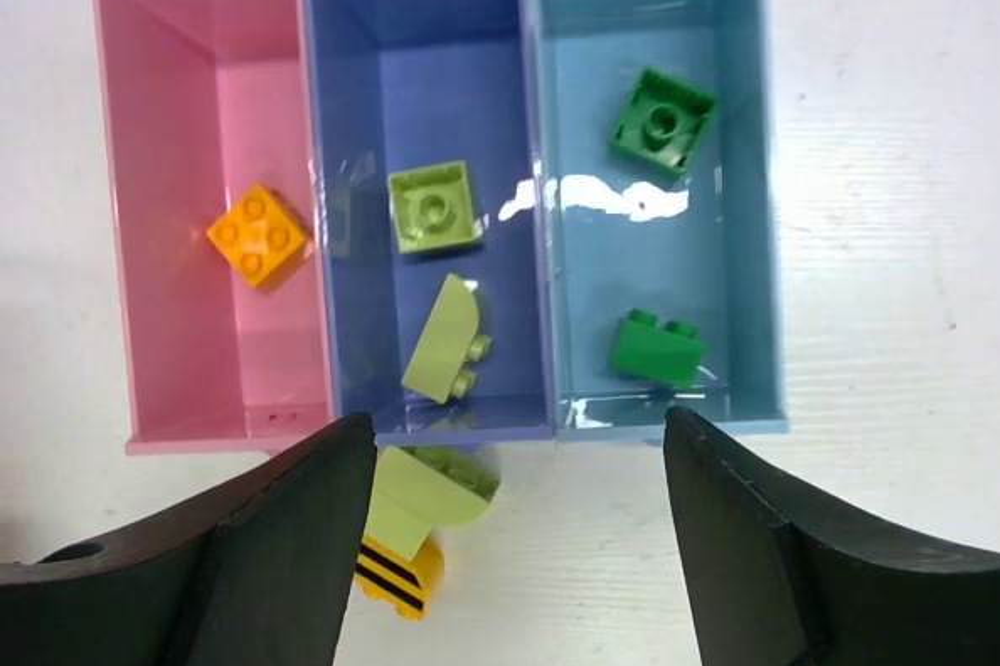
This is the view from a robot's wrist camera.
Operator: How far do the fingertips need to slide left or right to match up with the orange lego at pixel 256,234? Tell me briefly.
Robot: 4.4 inches left, more or less.
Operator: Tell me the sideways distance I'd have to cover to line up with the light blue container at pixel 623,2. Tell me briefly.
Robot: 1.5 inches right, approximately.
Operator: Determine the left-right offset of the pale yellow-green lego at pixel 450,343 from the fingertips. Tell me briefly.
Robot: Approximately 1.2 inches left.
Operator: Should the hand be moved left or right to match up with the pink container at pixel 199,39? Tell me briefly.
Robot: Left, judging by the image.
